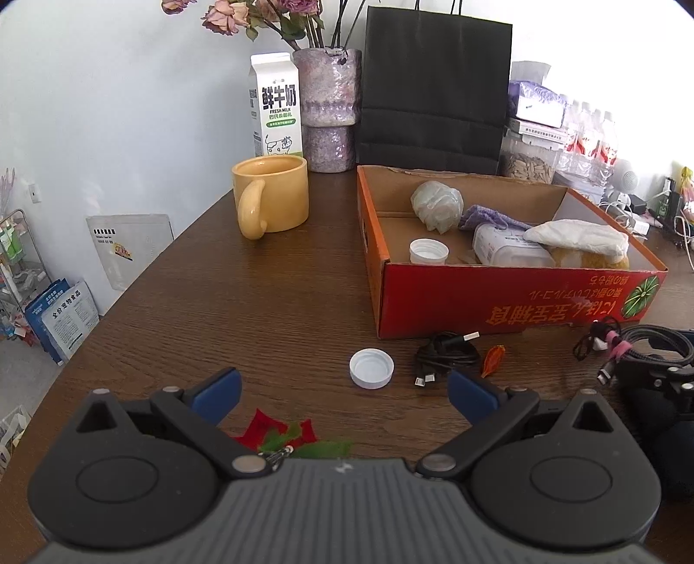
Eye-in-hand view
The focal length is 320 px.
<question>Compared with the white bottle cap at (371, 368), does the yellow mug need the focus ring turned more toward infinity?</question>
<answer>yes</answer>
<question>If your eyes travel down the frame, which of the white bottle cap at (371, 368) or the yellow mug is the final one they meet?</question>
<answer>the white bottle cap</answer>
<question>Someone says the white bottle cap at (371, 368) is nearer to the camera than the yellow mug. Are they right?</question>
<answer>yes</answer>
